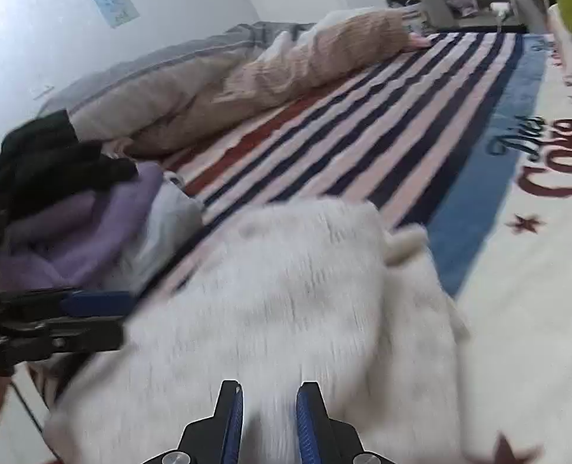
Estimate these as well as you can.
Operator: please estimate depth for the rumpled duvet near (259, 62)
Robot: 836 mm
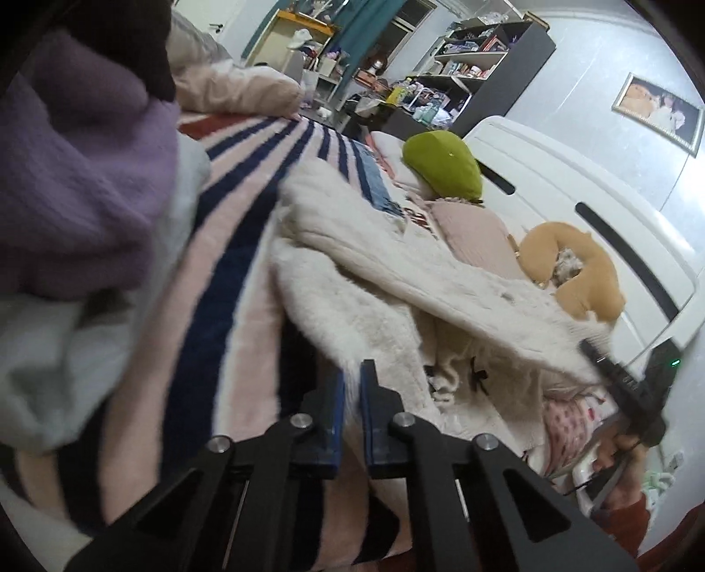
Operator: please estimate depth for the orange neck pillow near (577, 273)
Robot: 578 mm
